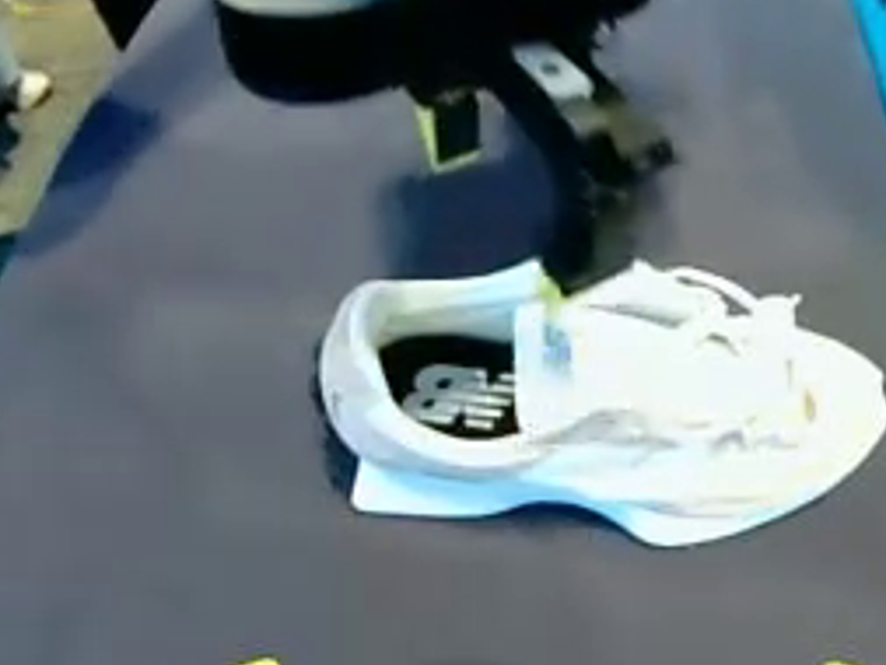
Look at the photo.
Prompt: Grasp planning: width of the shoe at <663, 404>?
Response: Approximately 0.105 m.

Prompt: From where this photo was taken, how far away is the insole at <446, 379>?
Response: Approximately 0.353 m.

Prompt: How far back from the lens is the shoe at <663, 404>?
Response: Approximately 0.299 m.

